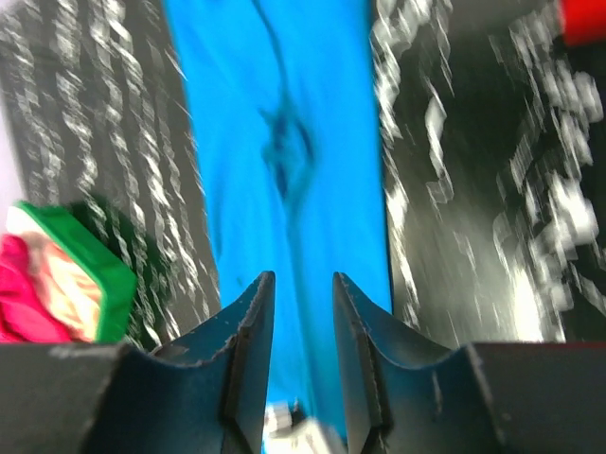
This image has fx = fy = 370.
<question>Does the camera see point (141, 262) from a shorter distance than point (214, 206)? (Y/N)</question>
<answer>N</answer>
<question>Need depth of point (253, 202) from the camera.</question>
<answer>15.8 inches</answer>
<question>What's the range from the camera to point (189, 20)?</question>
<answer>15.5 inches</answer>
